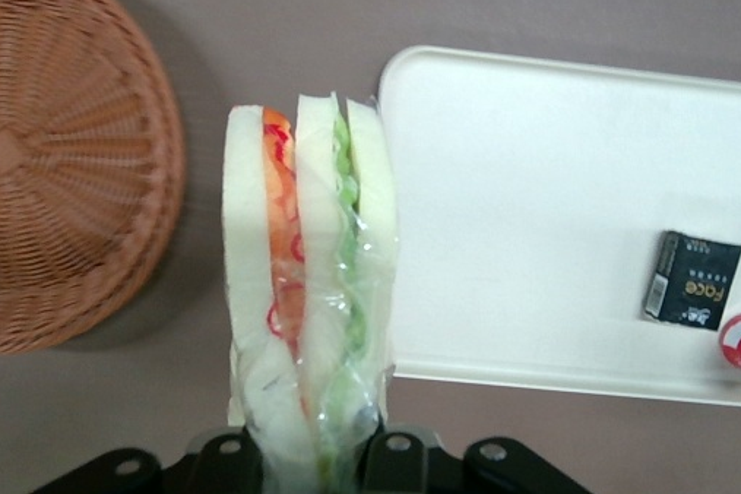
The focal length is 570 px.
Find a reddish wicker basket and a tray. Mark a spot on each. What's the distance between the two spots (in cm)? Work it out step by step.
Reddish wicker basket: at (51, 171), depth ≈ 43.0 cm
Tray: at (545, 174), depth ≈ 45.6 cm
Difference across the image ≈ 38.4 cm
Depth difference = 45.6 − 43.0 = 2.6 cm
Distance = √(difference across the image² + depth difference²) = √(38.4² + 2.6²) = 38.5 cm
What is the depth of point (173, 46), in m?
0.44
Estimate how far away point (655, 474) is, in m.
0.50
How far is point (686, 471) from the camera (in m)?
0.50
